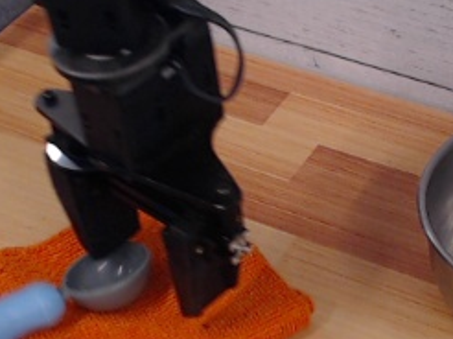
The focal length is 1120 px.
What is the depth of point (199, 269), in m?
0.41
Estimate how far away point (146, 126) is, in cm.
38.9
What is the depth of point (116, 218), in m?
0.46
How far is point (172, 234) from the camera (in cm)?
39.7
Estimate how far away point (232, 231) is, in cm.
39.7
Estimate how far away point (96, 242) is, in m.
0.46
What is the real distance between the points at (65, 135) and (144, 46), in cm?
7.6
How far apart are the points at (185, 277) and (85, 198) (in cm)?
6.1
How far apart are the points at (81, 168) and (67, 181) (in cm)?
0.8
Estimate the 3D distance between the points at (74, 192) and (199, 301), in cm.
6.7
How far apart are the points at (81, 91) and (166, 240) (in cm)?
6.0
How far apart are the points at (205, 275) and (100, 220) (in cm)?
5.9
